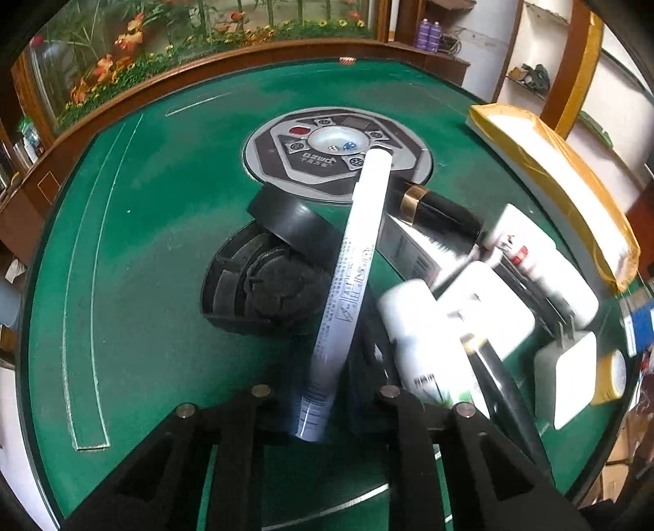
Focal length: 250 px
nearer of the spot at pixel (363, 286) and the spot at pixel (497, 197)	The spot at pixel (363, 286)
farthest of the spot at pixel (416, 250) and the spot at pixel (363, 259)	The spot at pixel (416, 250)
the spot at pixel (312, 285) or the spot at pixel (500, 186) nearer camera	The spot at pixel (312, 285)
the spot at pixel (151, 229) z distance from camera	0.170 meters
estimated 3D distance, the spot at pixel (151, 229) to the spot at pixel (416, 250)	0.196 meters
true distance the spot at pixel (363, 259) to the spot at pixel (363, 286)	0.011 meters
